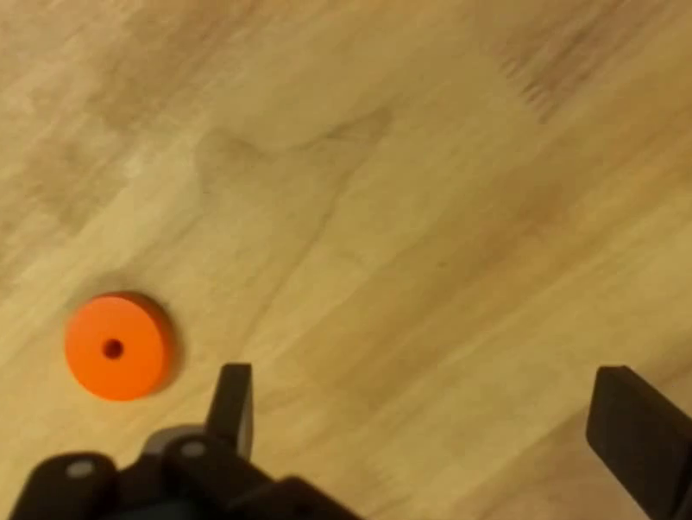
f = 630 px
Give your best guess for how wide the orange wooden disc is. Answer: ~3.8 centimetres
